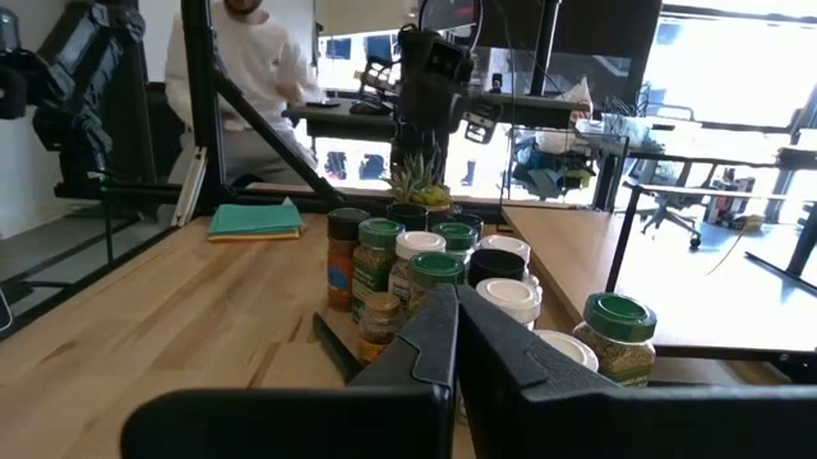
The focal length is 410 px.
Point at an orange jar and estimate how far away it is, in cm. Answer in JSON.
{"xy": [347, 217], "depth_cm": 41.8}
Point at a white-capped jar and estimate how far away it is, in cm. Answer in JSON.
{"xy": [418, 242], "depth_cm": 35.5}
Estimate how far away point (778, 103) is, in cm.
304.2
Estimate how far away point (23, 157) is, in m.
2.221
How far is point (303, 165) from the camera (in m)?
0.724
